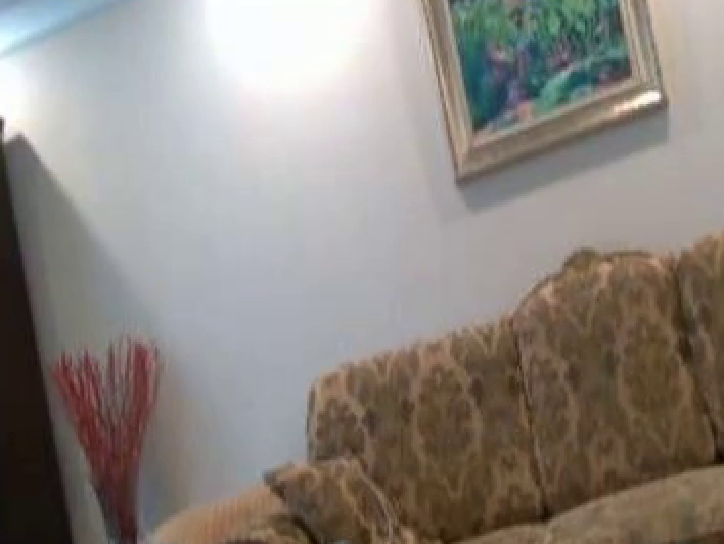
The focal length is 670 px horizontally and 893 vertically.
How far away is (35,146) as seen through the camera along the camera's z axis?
3.038 metres

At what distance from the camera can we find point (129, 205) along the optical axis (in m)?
2.874

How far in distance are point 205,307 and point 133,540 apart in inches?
27.44

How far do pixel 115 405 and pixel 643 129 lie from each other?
209.8cm

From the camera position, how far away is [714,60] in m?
2.202

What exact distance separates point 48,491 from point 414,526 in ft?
5.147

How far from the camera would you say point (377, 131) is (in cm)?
256.3

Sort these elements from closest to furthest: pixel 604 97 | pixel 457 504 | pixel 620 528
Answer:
pixel 620 528 < pixel 457 504 < pixel 604 97

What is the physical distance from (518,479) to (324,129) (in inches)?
49.55

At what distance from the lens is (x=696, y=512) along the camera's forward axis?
1322 millimetres

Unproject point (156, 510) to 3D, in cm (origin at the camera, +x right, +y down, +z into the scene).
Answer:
(-79.1, 70.3, 271.8)

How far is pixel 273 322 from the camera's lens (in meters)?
2.634

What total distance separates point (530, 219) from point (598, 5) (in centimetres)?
61.8

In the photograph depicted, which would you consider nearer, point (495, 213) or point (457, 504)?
point (457, 504)

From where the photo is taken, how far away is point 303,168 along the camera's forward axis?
8.686 ft

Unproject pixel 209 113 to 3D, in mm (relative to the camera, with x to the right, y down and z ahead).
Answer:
(-580, -459, 2791)

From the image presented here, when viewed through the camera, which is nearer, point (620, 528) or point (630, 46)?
point (620, 528)

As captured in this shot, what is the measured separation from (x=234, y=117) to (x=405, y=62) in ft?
2.298

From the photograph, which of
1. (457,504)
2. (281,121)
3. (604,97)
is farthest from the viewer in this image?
(281,121)

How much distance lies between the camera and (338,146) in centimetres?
260.9

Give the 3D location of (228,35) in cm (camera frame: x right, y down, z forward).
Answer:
(-50.6, -68.6, 279.1)

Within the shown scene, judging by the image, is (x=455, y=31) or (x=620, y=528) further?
(x=455, y=31)

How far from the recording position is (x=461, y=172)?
2437 millimetres
